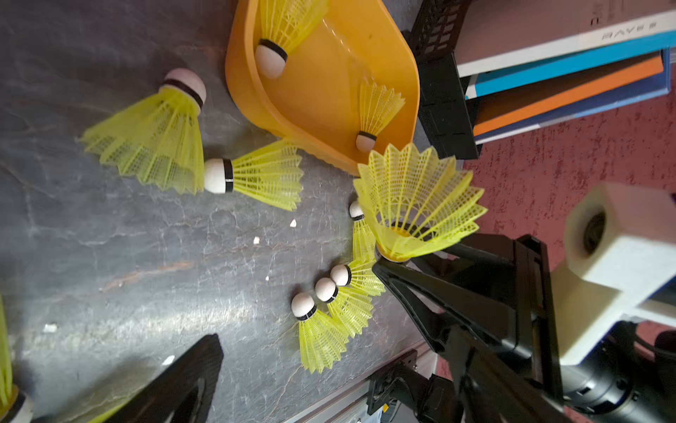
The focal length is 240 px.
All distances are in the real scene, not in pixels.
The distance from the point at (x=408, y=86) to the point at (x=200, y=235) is 31 cm.
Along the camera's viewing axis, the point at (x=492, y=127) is 45 cm out.
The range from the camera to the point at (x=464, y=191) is 13 cm.
